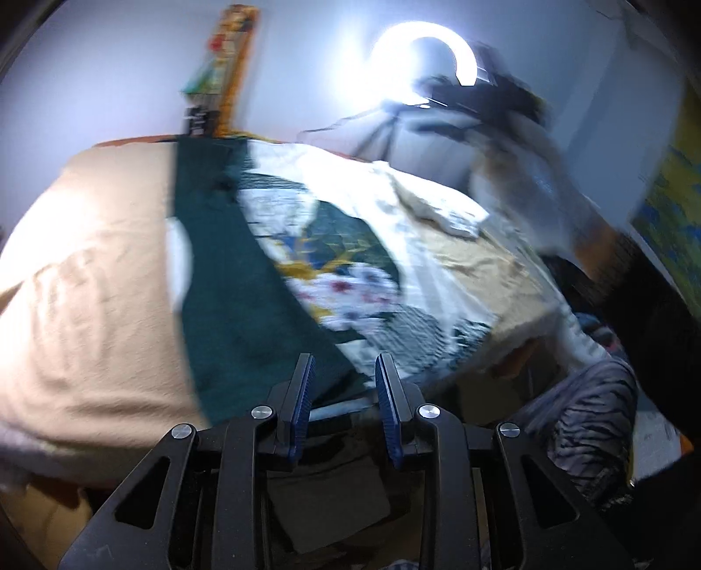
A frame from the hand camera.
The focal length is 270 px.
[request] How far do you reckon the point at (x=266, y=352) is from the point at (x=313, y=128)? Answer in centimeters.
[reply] 60.4 cm
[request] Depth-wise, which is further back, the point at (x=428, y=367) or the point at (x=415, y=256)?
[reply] the point at (x=415, y=256)
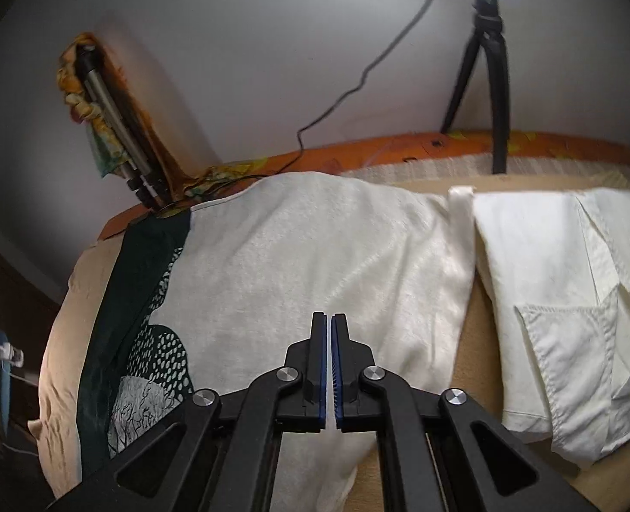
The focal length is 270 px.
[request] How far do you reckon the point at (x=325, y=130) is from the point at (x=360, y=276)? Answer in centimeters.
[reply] 25.1 cm
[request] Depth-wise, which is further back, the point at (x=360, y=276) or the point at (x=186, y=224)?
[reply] the point at (x=186, y=224)
